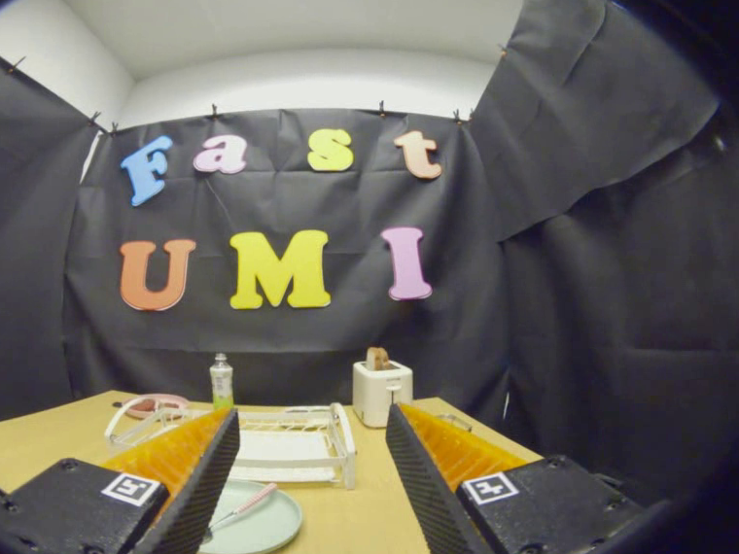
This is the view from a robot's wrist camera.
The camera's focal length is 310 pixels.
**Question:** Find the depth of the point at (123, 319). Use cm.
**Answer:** 84.6 cm

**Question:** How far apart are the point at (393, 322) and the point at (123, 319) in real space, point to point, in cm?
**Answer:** 98.2 cm

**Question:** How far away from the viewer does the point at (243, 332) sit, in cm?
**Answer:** 96.7 cm

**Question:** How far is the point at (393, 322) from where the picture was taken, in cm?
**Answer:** 109.9 cm

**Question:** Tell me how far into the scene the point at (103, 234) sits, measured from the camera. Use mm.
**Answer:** 869 mm

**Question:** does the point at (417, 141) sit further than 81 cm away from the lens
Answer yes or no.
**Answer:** Yes

